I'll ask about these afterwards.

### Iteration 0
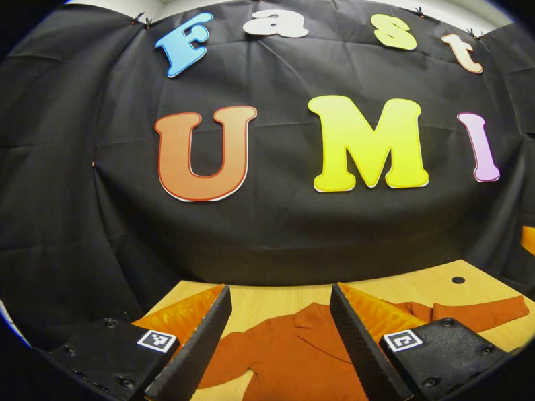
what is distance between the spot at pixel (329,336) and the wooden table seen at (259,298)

0.241 m

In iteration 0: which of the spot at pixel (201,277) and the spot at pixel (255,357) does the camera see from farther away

The spot at pixel (201,277)


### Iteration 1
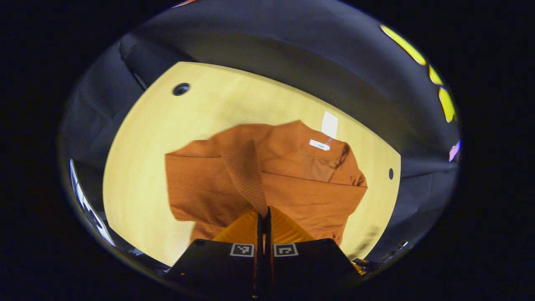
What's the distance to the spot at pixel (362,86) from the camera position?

0.190 m

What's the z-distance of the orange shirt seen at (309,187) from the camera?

0.283 m

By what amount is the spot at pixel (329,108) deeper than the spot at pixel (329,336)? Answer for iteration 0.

0.146 m

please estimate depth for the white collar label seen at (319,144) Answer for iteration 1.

0.310 m

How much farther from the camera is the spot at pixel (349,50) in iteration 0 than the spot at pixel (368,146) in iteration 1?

0.149 m

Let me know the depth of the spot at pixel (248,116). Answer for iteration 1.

0.298 m

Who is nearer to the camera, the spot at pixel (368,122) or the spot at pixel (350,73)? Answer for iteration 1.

The spot at pixel (350,73)

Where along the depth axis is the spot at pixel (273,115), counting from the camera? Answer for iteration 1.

0.310 m

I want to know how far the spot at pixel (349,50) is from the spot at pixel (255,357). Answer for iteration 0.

0.989 m

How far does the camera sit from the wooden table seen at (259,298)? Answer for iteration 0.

0.555 m

